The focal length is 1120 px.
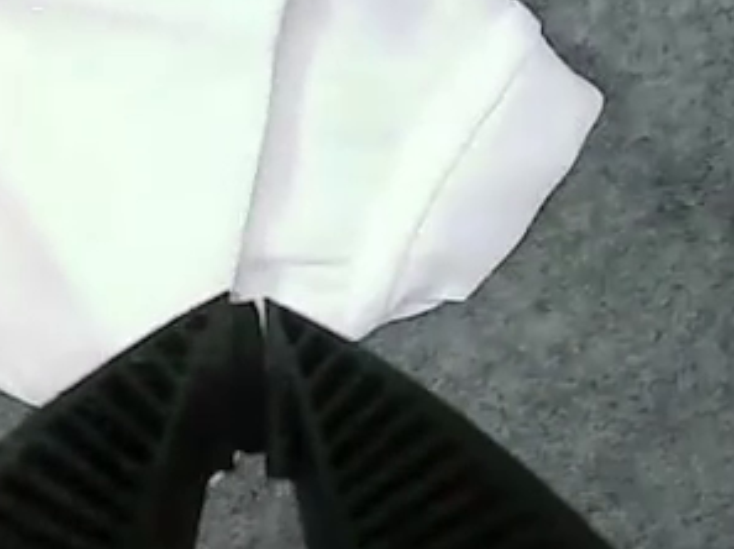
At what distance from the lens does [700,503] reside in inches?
10.20

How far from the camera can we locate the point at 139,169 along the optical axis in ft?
0.67

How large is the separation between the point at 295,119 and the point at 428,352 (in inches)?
2.30

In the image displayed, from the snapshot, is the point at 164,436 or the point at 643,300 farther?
the point at 643,300

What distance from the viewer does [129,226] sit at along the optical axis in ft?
0.68

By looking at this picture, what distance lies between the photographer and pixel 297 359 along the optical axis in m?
0.12

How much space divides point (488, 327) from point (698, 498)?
2.60 inches

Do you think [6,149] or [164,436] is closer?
[164,436]

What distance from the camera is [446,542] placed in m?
0.10

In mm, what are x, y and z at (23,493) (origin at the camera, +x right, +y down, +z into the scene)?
(-30, 19, 100)

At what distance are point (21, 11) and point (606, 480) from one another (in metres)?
0.16

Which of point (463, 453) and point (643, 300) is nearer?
point (463, 453)

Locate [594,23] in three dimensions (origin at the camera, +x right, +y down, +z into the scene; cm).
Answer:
(4.4, -4.8, 21.4)

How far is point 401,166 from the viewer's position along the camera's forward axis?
21.6 centimetres

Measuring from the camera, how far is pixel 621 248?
233mm

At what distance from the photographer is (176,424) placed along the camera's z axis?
110 millimetres

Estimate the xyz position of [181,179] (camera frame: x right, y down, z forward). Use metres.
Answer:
(-0.035, -0.018, 0.208)

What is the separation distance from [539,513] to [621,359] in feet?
0.49

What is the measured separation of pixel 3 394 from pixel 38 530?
0.461ft

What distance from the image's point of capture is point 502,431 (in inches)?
9.68

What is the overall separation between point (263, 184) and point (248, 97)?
0.02 m
